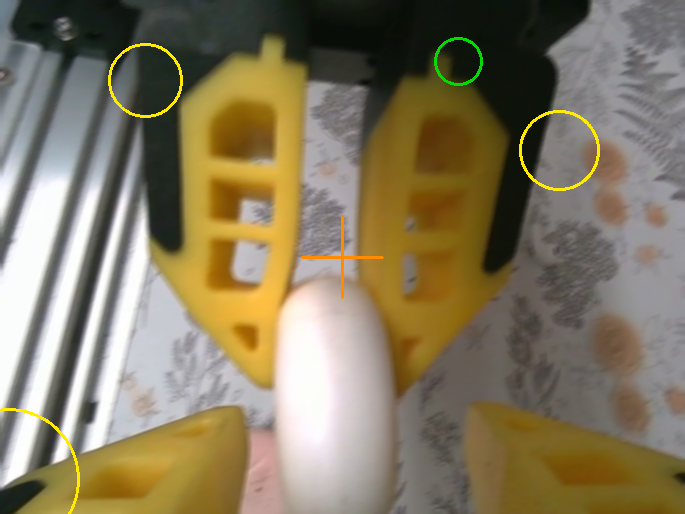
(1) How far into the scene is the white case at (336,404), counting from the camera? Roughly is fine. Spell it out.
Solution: sixty-eight millimetres
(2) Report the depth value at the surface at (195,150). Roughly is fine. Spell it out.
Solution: seventy-five millimetres
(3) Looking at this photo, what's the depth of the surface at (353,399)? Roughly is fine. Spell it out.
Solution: sixty-nine millimetres
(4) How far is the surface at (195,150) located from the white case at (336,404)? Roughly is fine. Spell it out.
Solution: forty-five millimetres
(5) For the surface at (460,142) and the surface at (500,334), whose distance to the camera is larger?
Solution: the surface at (500,334)
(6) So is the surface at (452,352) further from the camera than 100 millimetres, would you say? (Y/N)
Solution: Y
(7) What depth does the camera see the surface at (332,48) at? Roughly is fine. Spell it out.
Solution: one hundred eight millimetres
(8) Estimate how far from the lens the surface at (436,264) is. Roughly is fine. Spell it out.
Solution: ninety millimetres
